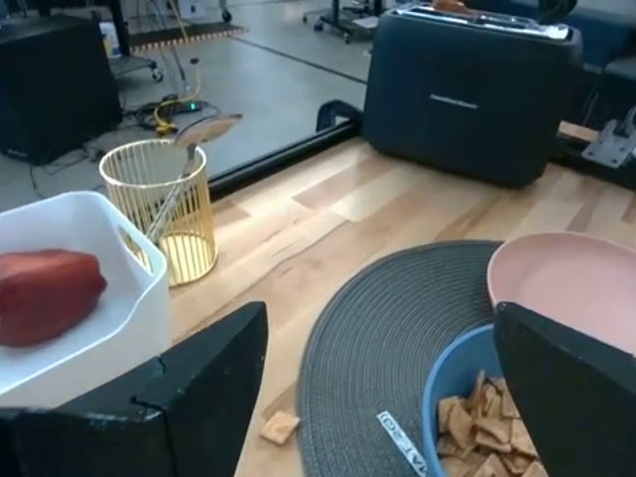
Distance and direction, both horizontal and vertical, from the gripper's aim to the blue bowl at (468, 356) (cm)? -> 6.5 centimetres right and 9.8 centimetres down
